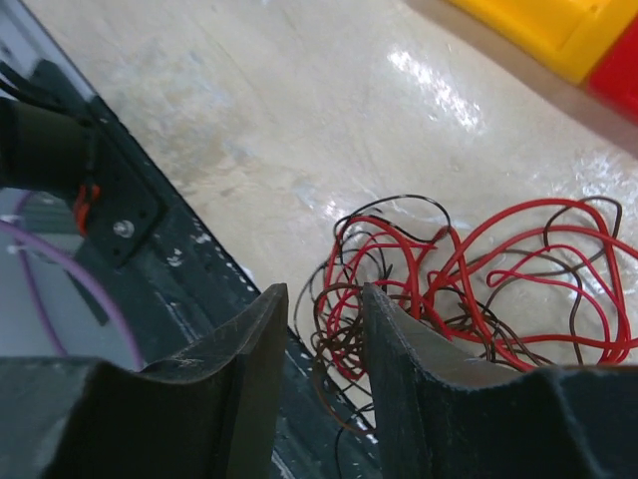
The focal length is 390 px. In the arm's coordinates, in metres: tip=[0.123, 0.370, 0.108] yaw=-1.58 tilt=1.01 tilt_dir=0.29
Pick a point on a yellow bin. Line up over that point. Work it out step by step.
Yellow bin: at (568, 34)
Spot straight below the gripper: (388, 285)
Error right in the image ≈ 0.090 m
Error up in the image ≈ 0.106 m
Image right, in the arm's axes = (cos(yaw), sin(yaw)) = (cos(-1.58), sin(-1.58)) = (-0.009, -1.000)
Image up, in the arm's axes = (-sin(yaw), cos(yaw)) = (1.000, -0.009)
Move = error right * image right + error up * image up = 0.090 * (-0.009, -1.000) + 0.106 * (1.000, -0.009) = (0.105, -0.091) m
New position = tip + move = (0.123, 0.370) + (0.105, -0.091) = (0.228, 0.279) m
Distance to move = sqrt(0.105^2 + (-0.091)^2) = 0.139 m
Already lined up (within 0.02 m)? 0.139 >= 0.02, so no
